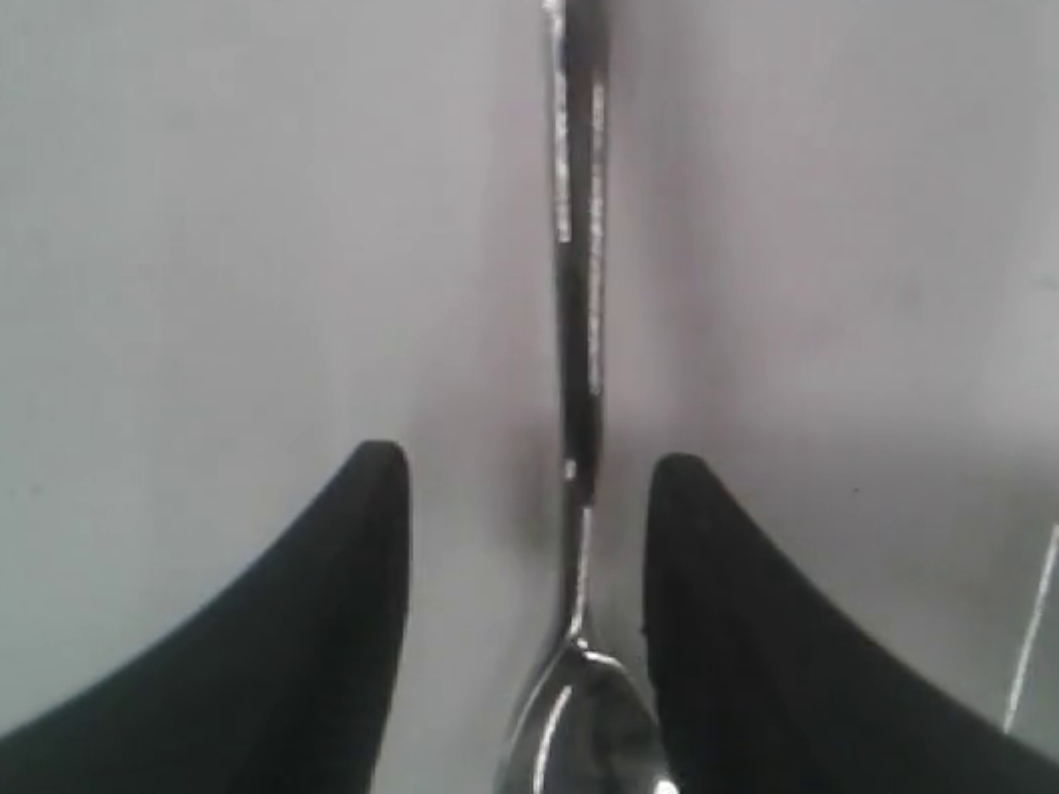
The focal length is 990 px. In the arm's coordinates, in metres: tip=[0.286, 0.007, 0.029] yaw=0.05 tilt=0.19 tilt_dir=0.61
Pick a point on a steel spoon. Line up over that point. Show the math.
Steel spoon: at (582, 768)
Spot straight below the gripper: (507, 470)
Error right in the picture ≈ 0.013 m
Error up in the picture ≈ -0.050 m
Picture right, in the arm's axes = (cos(yaw), sin(yaw)) = (cos(0.05), sin(0.05)) = (0.999, 0.050)
Picture up, in the arm's axes = (-sin(yaw), cos(yaw)) = (-0.050, 0.999)
Move = error right × picture right + error up × picture up = 0.013 × (0.999, 0.050) + (-0.050) × (-0.050, 0.999) = (0.015, -0.049) m
New position = tip + move = (0.286, 0.007) + (0.015, -0.049) = (0.301, -0.042) m
Length of the move = √(0.015² + (-0.049)²) = 0.051 m
Lined up before the move (within 0.02 m)? 0.051 ≥ 0.02, so no
